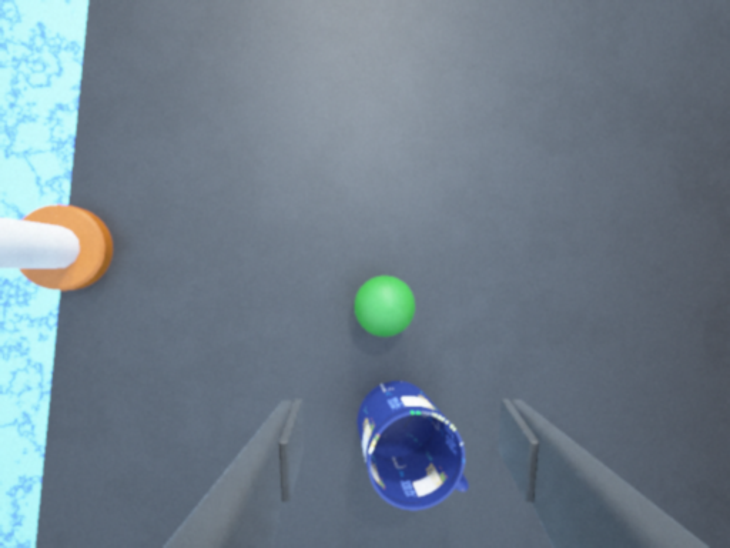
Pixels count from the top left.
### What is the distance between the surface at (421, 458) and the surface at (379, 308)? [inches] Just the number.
7.5

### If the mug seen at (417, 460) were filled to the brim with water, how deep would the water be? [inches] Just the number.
3.9

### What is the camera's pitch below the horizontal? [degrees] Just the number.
83

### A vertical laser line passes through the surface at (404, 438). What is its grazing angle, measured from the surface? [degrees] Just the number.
90

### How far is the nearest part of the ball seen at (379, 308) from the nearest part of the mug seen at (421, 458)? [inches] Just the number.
2.4

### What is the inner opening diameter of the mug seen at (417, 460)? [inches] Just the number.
3.5

